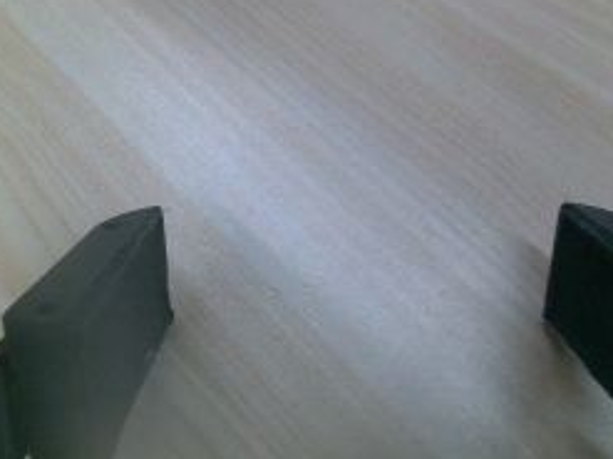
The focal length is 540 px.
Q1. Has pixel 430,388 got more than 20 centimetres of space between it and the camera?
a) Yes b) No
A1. b

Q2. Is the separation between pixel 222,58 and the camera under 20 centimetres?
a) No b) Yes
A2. b

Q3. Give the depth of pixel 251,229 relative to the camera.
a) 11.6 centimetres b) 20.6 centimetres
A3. a

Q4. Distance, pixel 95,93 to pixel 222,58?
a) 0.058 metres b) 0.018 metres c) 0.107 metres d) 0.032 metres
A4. d

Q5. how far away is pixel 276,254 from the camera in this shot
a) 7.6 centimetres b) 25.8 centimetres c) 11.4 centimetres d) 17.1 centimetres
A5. c

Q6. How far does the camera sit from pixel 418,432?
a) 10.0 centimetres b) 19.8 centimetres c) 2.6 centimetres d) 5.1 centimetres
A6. a

